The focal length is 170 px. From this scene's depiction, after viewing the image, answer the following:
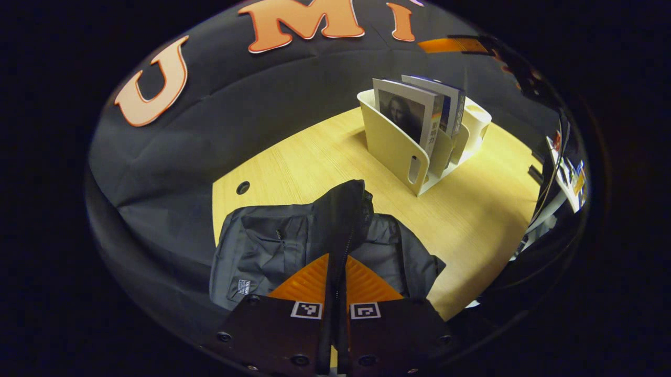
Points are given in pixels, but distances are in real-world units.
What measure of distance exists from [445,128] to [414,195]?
192 mm

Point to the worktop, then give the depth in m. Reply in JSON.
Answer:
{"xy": [472, 210], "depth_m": 0.298}

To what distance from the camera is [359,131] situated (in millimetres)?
532

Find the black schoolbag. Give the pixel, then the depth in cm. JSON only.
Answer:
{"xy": [272, 246], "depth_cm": 28.6}

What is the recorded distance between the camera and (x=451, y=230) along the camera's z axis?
0.289 metres

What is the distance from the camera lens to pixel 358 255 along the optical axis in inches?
11.27

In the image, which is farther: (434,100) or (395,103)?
(395,103)

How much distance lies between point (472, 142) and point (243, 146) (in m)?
0.761

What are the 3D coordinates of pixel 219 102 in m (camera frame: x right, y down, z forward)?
(-0.321, -0.284, 0.326)

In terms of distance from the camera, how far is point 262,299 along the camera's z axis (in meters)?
0.061

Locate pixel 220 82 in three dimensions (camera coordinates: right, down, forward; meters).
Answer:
(-0.303, -0.328, 0.275)

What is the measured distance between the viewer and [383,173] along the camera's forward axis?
1.353ft

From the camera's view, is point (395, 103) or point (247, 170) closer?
point (395, 103)

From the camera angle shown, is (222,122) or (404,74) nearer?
(222,122)

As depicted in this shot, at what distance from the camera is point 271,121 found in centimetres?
48.7

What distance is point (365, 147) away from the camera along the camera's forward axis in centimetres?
48.1

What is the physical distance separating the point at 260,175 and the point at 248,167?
87mm

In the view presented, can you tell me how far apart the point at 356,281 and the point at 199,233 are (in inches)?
29.70

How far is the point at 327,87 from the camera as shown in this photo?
46.7 centimetres
